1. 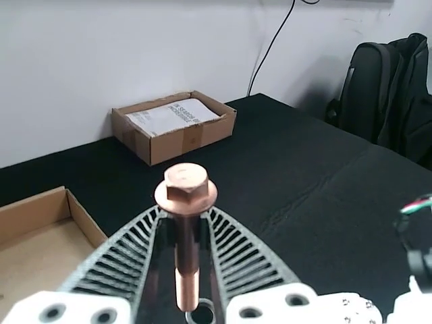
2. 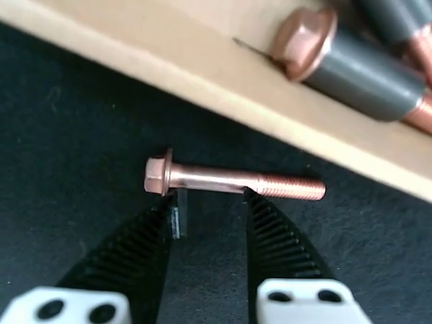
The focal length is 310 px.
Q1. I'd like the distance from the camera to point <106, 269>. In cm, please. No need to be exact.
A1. I'd estimate 8 cm.

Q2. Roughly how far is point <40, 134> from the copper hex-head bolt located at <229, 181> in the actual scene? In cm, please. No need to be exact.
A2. Just about 8 cm.

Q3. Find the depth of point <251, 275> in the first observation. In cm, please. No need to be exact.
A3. Roughly 9 cm.

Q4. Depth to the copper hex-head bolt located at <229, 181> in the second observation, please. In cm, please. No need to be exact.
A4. Depth: 13 cm.

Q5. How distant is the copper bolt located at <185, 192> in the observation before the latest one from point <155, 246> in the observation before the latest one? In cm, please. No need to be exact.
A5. roughly 2 cm

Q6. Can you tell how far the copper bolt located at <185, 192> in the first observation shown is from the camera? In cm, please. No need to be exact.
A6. I'd say 11 cm.

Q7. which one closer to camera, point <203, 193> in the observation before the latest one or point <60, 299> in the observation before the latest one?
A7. Point <60, 299> in the observation before the latest one is nearer the lens.

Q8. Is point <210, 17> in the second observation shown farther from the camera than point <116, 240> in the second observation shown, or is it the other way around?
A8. Point <210, 17> in the second observation shown is further.

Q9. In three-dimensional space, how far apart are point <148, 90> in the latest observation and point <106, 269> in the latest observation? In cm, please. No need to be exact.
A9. They're about 7 cm apart.

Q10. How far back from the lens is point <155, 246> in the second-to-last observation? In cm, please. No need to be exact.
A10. 11 cm.

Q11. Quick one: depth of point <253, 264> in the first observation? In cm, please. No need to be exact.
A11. 9 cm from the camera.

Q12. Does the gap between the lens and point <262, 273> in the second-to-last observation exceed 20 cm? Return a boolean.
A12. False

